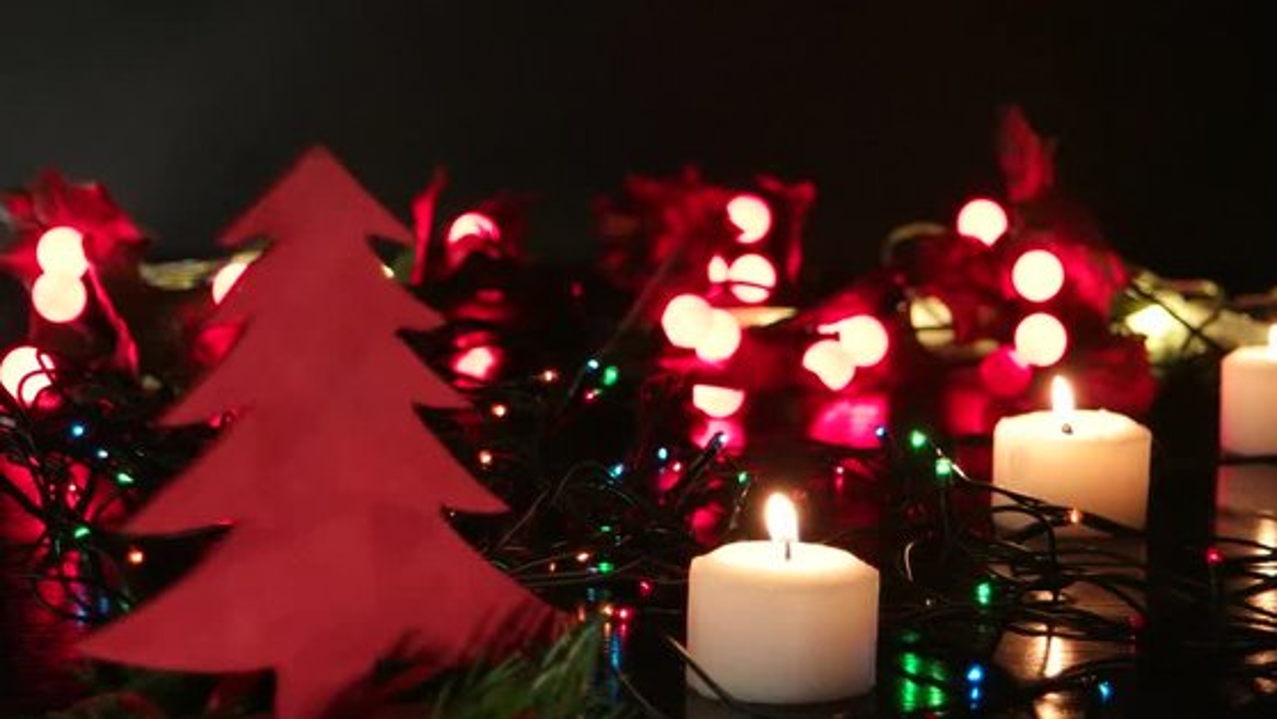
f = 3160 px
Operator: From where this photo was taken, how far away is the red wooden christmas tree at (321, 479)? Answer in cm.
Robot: Somewhere near 80.7 cm.
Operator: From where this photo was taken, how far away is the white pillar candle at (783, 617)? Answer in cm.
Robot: Somewhere near 86.6 cm.
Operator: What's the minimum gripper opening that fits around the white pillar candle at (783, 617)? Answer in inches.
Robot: 2.1 in or so.
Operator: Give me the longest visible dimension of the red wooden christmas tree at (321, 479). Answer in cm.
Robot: Probably 14.4 cm.
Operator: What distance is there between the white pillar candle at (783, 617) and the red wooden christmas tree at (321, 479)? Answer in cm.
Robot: 13.8 cm
